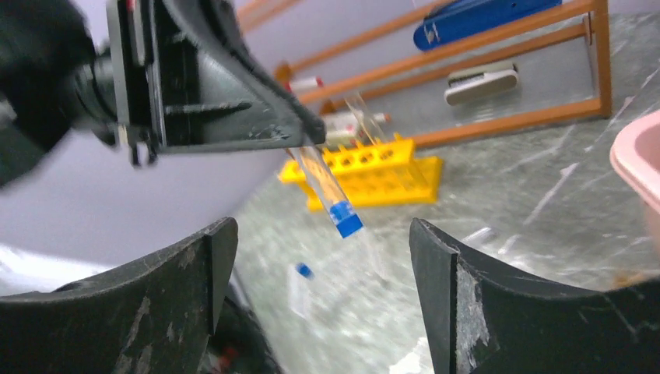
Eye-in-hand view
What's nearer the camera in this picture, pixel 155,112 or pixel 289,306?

pixel 155,112

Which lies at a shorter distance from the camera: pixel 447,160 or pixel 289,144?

pixel 289,144

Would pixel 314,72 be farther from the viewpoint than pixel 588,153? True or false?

true

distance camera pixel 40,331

5.2 cm

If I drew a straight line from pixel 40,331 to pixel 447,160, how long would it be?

50.6 cm

